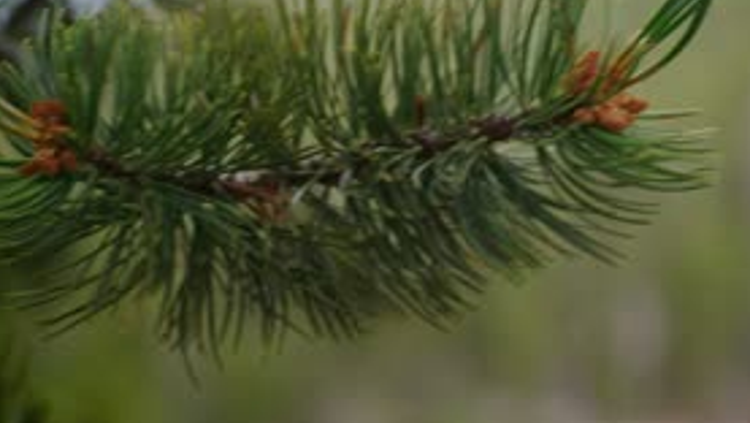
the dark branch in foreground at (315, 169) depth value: 50 centimetres
